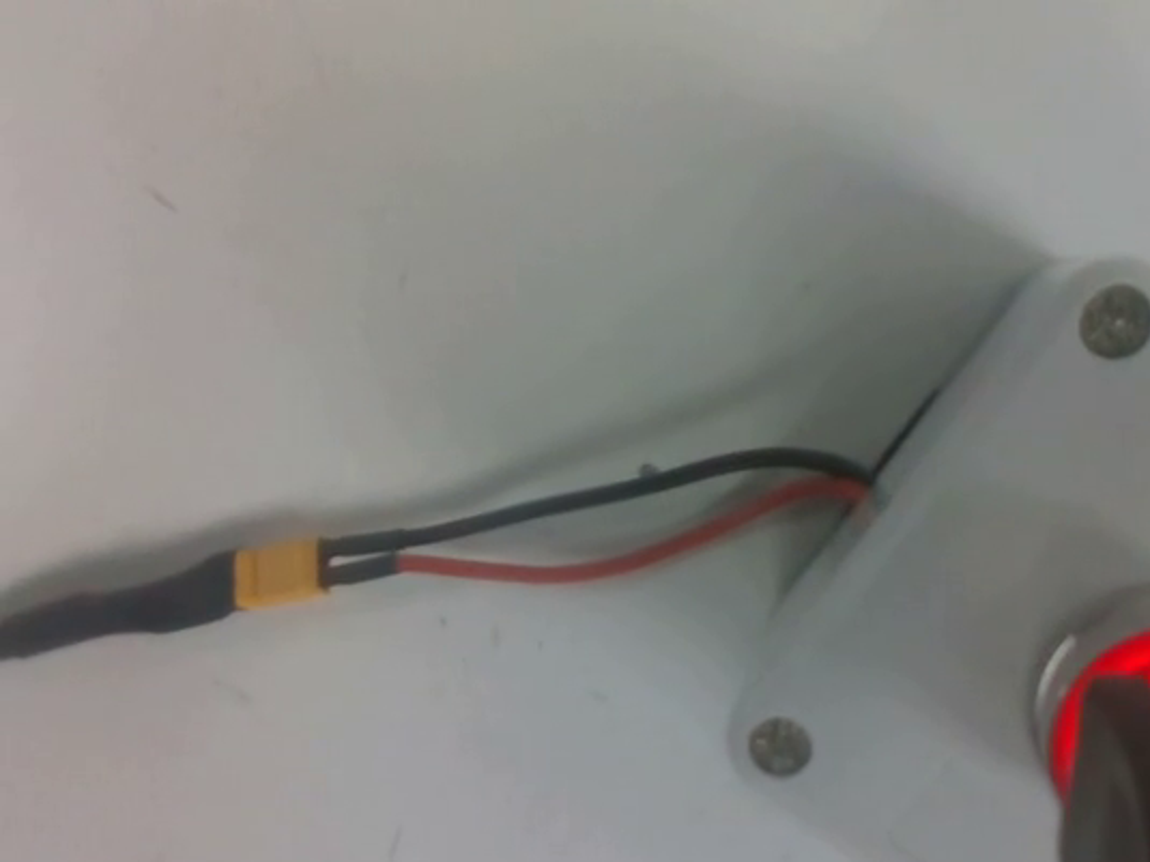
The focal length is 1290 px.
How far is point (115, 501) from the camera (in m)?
0.236
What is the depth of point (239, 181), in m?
0.222
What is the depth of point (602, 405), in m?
0.218
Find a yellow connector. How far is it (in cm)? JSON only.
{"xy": [280, 577], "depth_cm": 22.8}
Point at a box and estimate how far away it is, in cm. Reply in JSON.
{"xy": [946, 559], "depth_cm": 14.5}
